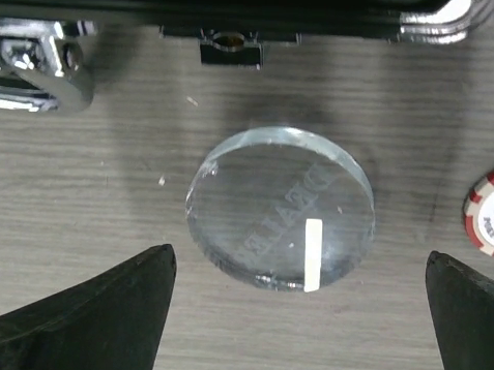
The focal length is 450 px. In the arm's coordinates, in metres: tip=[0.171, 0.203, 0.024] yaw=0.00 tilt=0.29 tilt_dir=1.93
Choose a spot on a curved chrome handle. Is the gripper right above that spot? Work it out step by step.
Curved chrome handle: at (36, 80)
Going straight down, the gripper lands at: (300, 241)
Offset right in the picture ≈ -0.059 m
Offset up in the picture ≈ 0.064 m
Picture right, in the arm's axes = (cos(yaw), sin(yaw)) = (cos(0.00), sin(0.00)) = (1.000, 0.000)
Picture up, in the arm's axes = (-sin(yaw), cos(yaw)) = (0.000, 1.000)
Move = offset right × picture right + offset up × picture up = -0.059 × (1.000, 0.000) + 0.064 × (0.000, 1.000) = (-0.059, 0.064) m
New position = tip + move = (0.171, 0.203) + (-0.059, 0.064) = (0.112, 0.267) m
Distance to move = √((-0.059)² + 0.064²) = 0.087 m
Lined up (within 0.02 m)? 0.087 ≥ 0.02, so no
